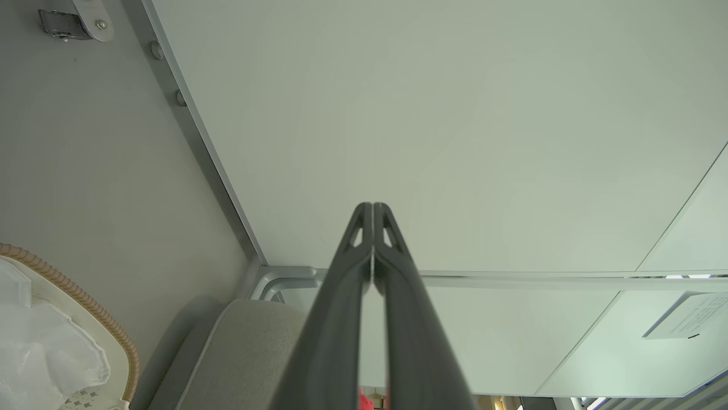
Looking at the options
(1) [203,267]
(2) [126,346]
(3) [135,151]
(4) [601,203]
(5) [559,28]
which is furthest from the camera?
(1) [203,267]

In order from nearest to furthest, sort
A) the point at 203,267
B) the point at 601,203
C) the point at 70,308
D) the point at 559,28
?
the point at 70,308 < the point at 559,28 < the point at 601,203 < the point at 203,267

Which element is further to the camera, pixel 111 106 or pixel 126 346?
pixel 111 106

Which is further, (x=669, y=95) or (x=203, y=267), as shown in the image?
(x=203, y=267)

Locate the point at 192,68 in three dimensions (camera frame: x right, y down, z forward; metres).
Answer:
(-0.339, -0.253, 0.533)

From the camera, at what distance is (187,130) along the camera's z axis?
66.6 cm

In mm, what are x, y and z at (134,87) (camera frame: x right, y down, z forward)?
(-451, -214, 523)

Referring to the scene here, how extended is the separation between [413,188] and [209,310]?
62.7 centimetres

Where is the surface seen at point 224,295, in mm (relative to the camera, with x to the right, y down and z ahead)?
(-408, 289, 800)

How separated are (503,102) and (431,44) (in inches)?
6.78

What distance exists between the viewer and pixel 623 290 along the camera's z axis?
0.752 m

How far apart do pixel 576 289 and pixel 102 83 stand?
3.970 feet

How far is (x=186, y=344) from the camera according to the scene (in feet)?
1.992

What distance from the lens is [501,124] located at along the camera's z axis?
540mm

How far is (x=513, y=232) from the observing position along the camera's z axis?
0.703 meters

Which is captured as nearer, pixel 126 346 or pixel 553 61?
pixel 126 346

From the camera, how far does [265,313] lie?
2.130 feet

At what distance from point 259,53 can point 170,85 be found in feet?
0.878

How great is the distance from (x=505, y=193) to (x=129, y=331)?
0.823 meters

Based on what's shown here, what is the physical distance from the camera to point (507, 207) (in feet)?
2.166

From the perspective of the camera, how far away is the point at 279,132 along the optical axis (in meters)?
0.602

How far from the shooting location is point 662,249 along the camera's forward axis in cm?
67.3

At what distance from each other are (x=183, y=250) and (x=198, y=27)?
0.479 metres
